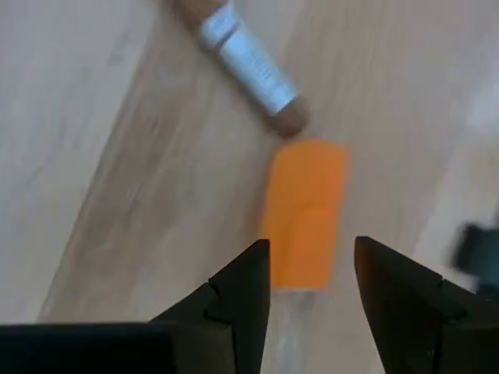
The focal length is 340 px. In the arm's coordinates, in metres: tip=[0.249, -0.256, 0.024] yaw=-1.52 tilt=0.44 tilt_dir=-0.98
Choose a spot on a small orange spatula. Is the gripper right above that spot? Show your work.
Small orange spatula: at (301, 212)
Going straight down, the gripper lands at: (287, 235)
Gap right in the picture ~ 0.005 m
Gap up in the picture ~ 0.009 m
Picture right, in the arm's axes = (cos(yaw), sin(yaw)) = (cos(-1.52), sin(-1.52)) = (0.051, -0.999)
Picture up, in the arm's axes = (-sin(yaw), cos(yaw)) = (0.999, 0.051)
Move = gap right * picture right + gap up * picture up = 0.005 * (0.051, -0.999) + 0.009 * (0.999, 0.051) = (0.009, -0.005) m
Goal = tip + move = (0.249, -0.256) + (0.009, -0.005) = (0.258, -0.261) m
Distance to move = sqrt(0.009**2 + (-0.005)**2) = 0.010 m
Lined up (within 0.02 m)? 0.010 < 0.02, so yes
